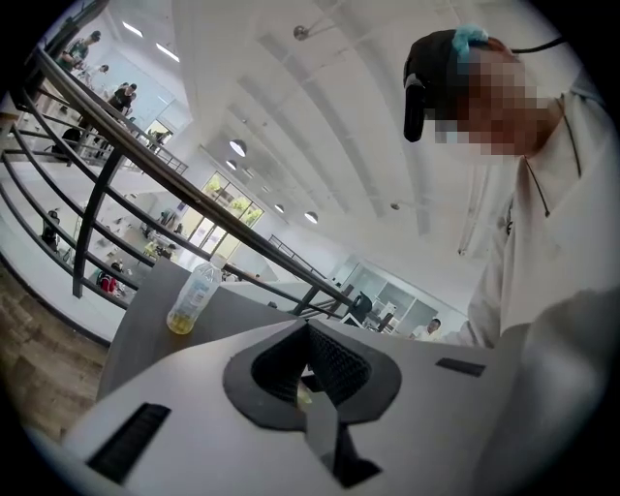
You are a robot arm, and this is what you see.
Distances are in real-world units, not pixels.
Going straight from the spot at pixel <181, 308> to the spot at pixel <309, 154> covers 3.76 meters.
Going straight from the spot at pixel <396, 343> to the spot at pixel <222, 293> covers 0.59 meters.
Going straight from the spot at pixel <257, 237> to the spot at pixel <388, 344> covers 0.66 meters.
Between the spot at pixel <257, 237> and the spot at pixel <309, 154>, the lens is nearest to the spot at pixel <257, 237>.
The range from the camera to the spot at pixel <222, 293> is 0.50 meters.
In this image, the depth of the spot at pixel <181, 308> is roughly 0.22 meters.
